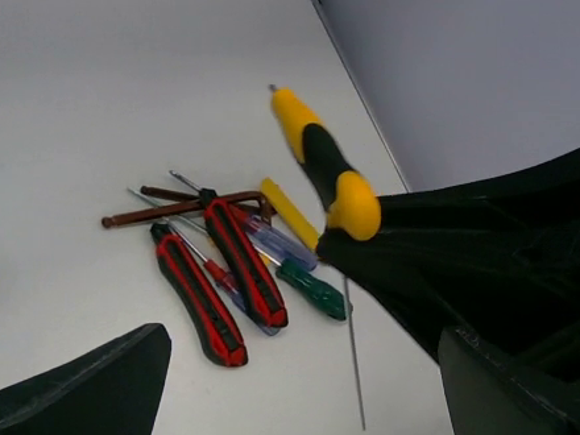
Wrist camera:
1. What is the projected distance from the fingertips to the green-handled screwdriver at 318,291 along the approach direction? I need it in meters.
0.269
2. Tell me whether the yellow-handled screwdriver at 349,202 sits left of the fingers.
No
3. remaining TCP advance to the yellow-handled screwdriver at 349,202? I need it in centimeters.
3.8
